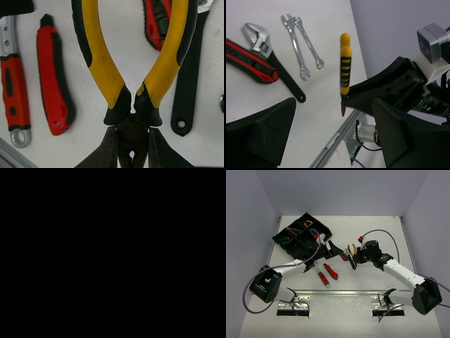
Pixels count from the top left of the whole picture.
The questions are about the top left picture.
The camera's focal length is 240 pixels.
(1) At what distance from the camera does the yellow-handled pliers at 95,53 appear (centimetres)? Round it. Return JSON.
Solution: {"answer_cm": 12}
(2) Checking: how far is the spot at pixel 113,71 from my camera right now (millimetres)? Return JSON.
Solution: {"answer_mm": 121}
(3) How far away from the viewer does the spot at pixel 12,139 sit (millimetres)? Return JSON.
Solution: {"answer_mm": 351}
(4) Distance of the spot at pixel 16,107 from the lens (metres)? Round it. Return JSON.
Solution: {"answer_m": 0.34}
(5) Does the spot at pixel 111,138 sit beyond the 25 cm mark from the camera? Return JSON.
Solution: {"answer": false}
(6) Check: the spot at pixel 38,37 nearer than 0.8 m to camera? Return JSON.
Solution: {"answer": true}
